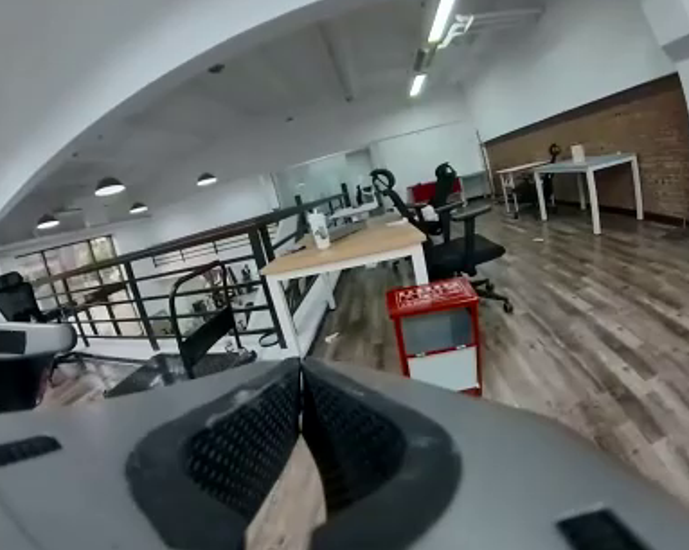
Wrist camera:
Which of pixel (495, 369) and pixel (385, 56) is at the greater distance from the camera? pixel (385, 56)
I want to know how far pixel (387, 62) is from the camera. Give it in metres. 4.38
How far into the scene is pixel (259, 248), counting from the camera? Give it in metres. 1.65
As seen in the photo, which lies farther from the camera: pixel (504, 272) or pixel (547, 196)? pixel (547, 196)
